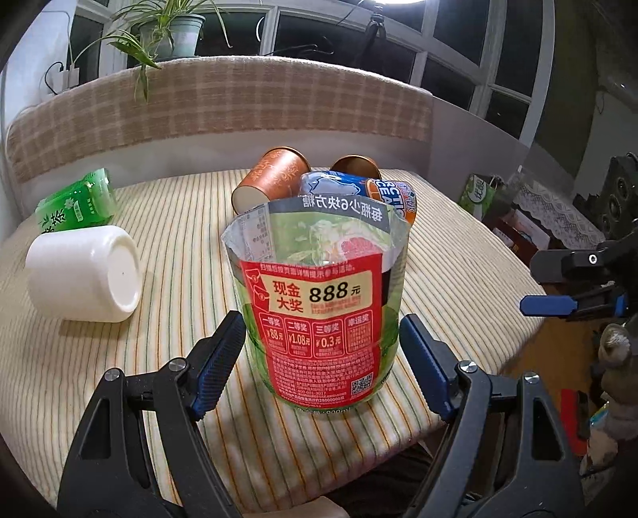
The camera is separated from pixel (242,122) by 357 mm.
In terms of distance to the camera, between pixel (338,438) and pixel (446,145) the larger belongs to pixel (446,145).
Checking pixel (354,297) against pixel (171,307), the one with less depth is pixel (354,297).
In the real scene, pixel (171,307) and pixel (446,145) are separated by 704 mm, point to point.
